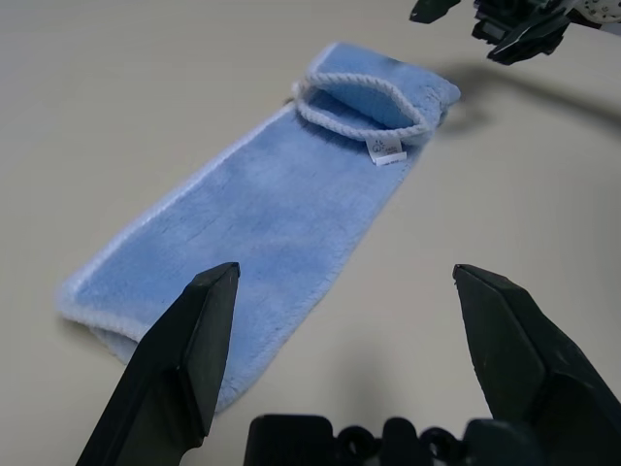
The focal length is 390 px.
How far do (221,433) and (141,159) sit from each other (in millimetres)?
181

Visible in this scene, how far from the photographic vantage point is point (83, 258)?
20.0 centimetres

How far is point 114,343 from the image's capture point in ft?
0.556

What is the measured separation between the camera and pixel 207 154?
26.5cm

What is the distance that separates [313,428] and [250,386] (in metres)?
0.115

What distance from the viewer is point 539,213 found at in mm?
268

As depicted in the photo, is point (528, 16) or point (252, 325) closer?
point (252, 325)

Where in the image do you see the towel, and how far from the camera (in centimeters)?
[280, 210], 23.0 centimeters

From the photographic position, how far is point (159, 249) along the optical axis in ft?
0.663

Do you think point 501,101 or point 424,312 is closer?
point 424,312

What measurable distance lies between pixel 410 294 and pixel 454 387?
0.169ft

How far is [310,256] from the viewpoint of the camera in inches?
8.38

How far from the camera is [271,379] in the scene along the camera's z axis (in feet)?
0.568

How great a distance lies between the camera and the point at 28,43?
0.336 m

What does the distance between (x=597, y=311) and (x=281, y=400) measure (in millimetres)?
189

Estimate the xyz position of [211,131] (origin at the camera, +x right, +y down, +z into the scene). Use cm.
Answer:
(-7.3, -7.7, 28.2)

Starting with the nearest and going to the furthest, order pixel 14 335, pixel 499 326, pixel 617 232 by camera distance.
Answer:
pixel 499 326, pixel 14 335, pixel 617 232

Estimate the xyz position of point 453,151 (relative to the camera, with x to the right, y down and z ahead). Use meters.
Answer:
(0.113, -0.067, 0.301)
